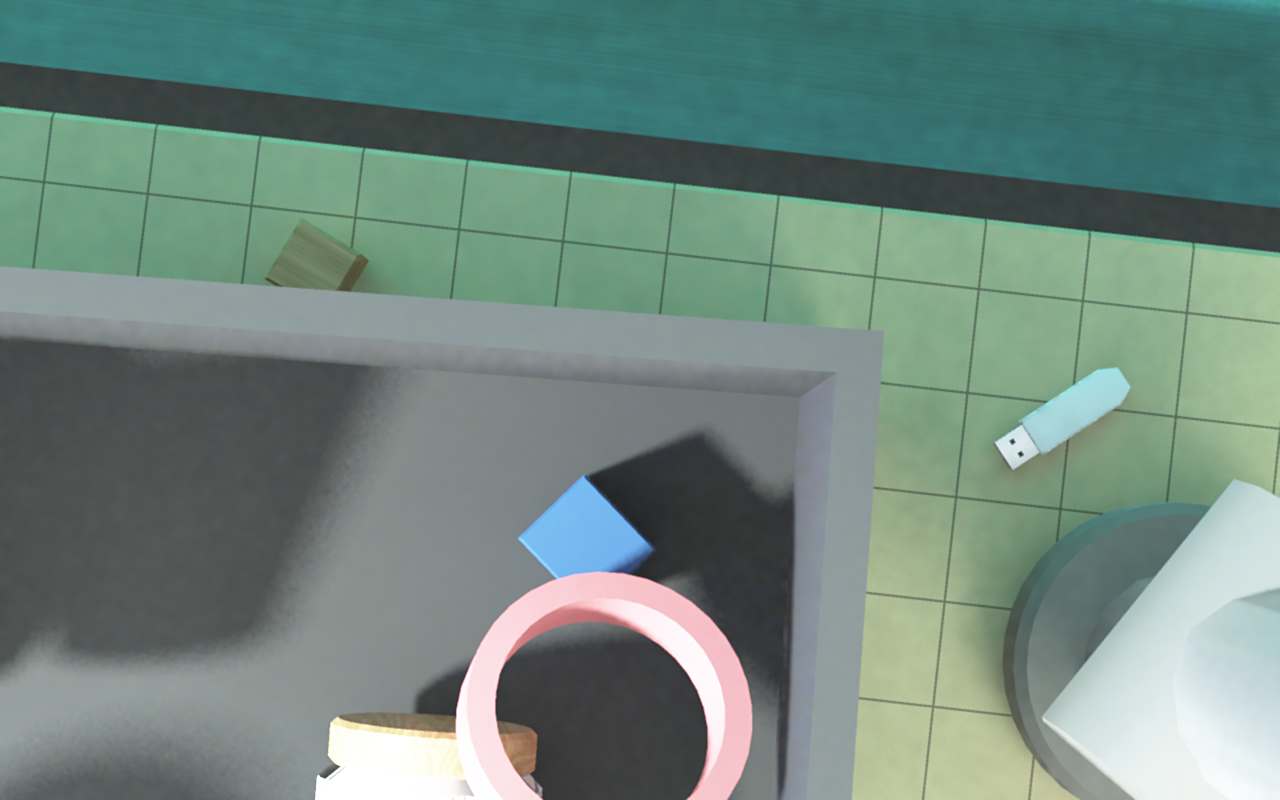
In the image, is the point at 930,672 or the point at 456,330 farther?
the point at 930,672

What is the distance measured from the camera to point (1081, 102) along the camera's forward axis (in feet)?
4.224

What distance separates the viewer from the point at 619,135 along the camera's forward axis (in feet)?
5.159

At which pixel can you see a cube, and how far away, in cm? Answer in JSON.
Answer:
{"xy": [316, 261], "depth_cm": 89.4}

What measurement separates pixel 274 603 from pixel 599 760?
0.422ft

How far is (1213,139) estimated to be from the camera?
135.2 centimetres

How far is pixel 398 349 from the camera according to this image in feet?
2.609

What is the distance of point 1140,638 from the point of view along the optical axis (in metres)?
0.761

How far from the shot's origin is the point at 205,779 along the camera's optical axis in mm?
908

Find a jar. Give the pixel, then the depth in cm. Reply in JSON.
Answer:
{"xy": [410, 758], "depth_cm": 83.6}

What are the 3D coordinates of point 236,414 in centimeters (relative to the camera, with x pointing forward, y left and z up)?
(91.3, 14.4, -0.5)

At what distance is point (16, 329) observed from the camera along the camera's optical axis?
843mm

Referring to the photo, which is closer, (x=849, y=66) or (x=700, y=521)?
(x=700, y=521)

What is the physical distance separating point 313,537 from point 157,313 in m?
0.182

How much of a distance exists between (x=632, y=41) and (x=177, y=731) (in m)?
0.487

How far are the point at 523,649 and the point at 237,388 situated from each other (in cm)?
13.8

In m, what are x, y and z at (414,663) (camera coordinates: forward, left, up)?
(0.909, 0.080, -0.094)

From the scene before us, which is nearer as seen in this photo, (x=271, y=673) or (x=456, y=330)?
(x=456, y=330)

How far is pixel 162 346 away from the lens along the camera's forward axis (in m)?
0.884
